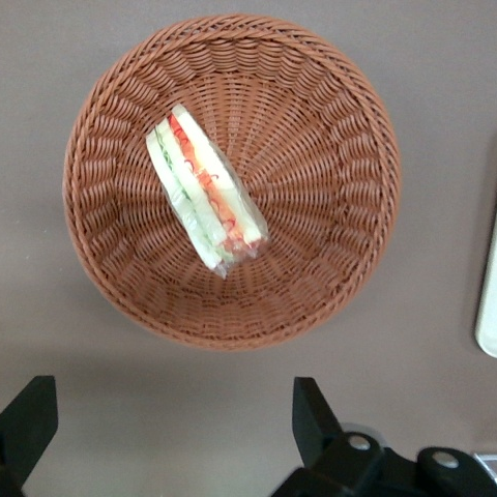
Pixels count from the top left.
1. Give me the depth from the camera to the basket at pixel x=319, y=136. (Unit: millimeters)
about 371 mm
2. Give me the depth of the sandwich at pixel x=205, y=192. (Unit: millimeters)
about 300 mm
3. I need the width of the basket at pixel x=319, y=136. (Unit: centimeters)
about 28.6 cm
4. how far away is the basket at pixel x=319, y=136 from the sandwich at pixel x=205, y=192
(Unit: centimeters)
about 14.2 cm
